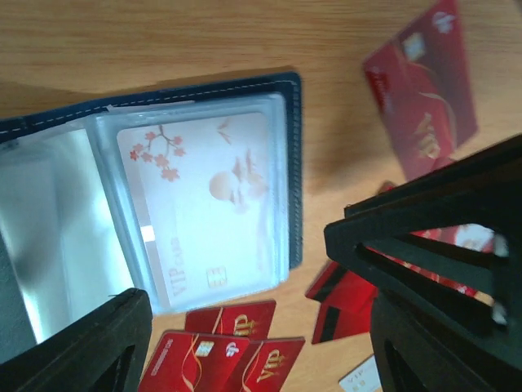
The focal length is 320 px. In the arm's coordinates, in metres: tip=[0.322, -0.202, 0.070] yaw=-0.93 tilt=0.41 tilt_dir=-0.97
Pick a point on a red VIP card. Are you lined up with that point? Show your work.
Red VIP card: pixel (249, 320)
Going straight down, the gripper lands at: (215, 225)
Error right in the picture: about 0.019 m
Error up in the picture: about -0.078 m
Picture right, in the arm's axes = (cos(yaw), sin(yaw)) = (cos(-0.93), sin(-0.93)) = (0.598, -0.802)
Picture up, in the arm's axes = (-sin(yaw), cos(yaw)) = (0.802, 0.598)
Move = error right * picture right + error up * picture up = 0.019 * (0.598, -0.802) + (-0.078) * (0.802, 0.598) = (-0.051, -0.062) m
Goal = tip + move = (0.322, -0.202) + (-0.051, -0.062) = (0.271, -0.264) m
Length of the move = sqrt((-0.051)^2 + (-0.062)^2) = 0.080 m
Lined up (within 0.02 m)? 0.080 >= 0.02, so no
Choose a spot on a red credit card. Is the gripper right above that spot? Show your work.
Red credit card: pixel (418, 77)
Going straight down, the gripper lands at: (215, 225)
Error right in the picture: about 0.108 m
Error up in the picture: about 0.054 m
Picture right, in the arm's axes = (cos(yaw), sin(yaw)) = (cos(-0.93), sin(-0.93)) = (0.598, -0.802)
Picture up, in the arm's axes = (-sin(yaw), cos(yaw)) = (0.802, 0.598)
Move = error right * picture right + error up * picture up = 0.108 * (0.598, -0.802) + 0.054 * (0.802, 0.598) = (0.108, -0.054) m
Goal = tip + move = (0.322, -0.202) + (0.108, -0.054) = (0.430, -0.256) m
Length of the move = sqrt(0.108^2 + (-0.054)^2) = 0.121 m
Lined up (within 0.02 m)? 0.121 >= 0.02, so no
